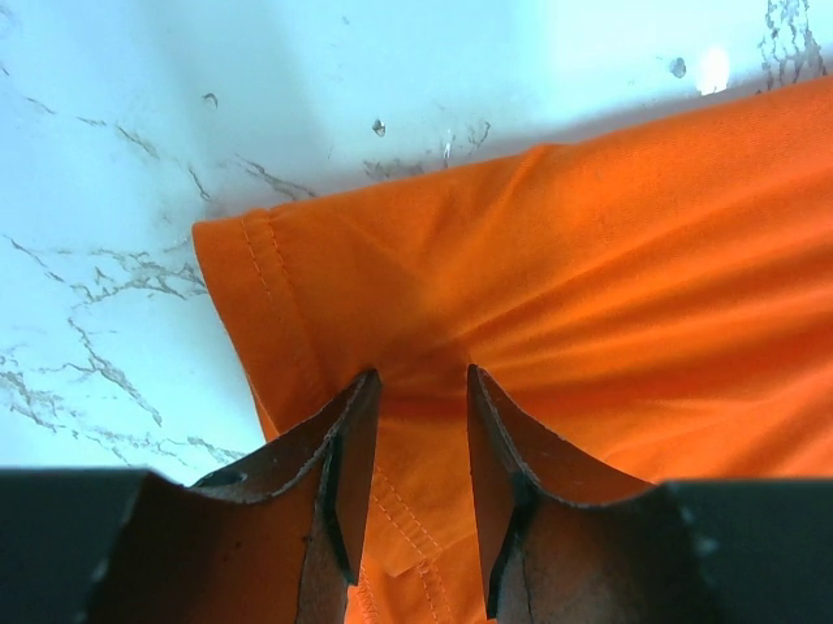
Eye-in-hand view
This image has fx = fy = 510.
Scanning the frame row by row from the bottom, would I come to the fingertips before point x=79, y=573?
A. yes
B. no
B
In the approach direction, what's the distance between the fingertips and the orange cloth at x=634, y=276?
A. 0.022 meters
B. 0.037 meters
A
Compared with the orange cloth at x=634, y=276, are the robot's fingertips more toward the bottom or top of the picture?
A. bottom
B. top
A
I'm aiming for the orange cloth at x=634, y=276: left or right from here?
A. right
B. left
A
